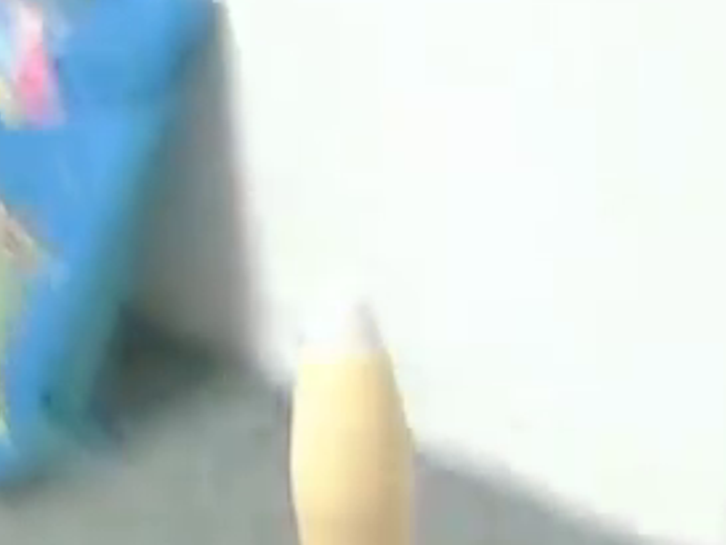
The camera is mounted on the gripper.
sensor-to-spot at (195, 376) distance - 0.715 m
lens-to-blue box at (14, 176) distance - 0.677 m
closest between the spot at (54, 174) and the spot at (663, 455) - the spot at (663, 455)
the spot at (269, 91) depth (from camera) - 0.623 m
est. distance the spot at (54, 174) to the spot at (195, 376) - 0.140 m
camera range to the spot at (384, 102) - 0.581 m
